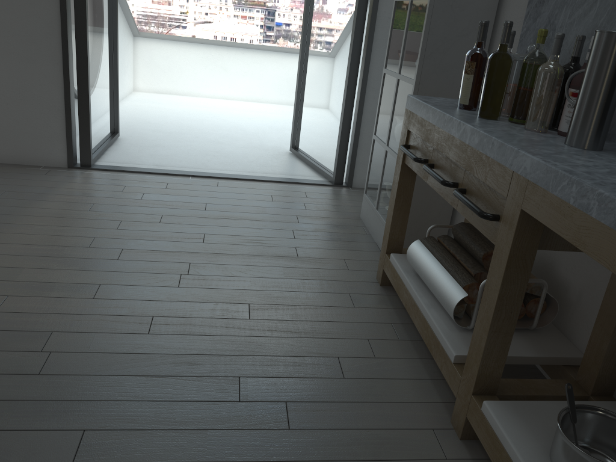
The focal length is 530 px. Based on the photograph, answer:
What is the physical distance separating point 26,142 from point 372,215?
2.58 m

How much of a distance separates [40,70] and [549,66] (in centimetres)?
337

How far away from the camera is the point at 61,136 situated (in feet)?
12.9

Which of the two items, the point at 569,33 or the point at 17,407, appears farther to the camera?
the point at 569,33

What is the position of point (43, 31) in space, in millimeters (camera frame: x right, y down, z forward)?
(-1813, -1258, 3656)

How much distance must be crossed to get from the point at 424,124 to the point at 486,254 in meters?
0.60

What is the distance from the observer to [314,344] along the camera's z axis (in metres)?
2.18

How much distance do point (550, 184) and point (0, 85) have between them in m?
3.75

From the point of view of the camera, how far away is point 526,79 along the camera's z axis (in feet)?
6.27

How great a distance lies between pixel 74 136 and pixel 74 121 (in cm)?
11

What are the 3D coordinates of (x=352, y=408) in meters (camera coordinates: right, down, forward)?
(0.15, 0.67, 1.85)

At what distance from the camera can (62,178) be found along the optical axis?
3.76 m

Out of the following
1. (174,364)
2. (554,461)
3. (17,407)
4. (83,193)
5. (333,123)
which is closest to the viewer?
(554,461)

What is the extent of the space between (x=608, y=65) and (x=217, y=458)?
5.29 ft

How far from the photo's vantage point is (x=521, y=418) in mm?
1561

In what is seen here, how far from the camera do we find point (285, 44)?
1963 centimetres

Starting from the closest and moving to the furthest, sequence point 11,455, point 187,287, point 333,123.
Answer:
point 11,455
point 187,287
point 333,123

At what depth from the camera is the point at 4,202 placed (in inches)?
127

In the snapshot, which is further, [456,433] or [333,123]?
[333,123]

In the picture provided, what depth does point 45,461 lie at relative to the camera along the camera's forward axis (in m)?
1.50

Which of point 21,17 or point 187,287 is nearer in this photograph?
point 187,287

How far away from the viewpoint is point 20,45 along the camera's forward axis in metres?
3.67

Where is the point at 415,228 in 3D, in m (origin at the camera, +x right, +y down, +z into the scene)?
(0.62, 0.08, 3.06)
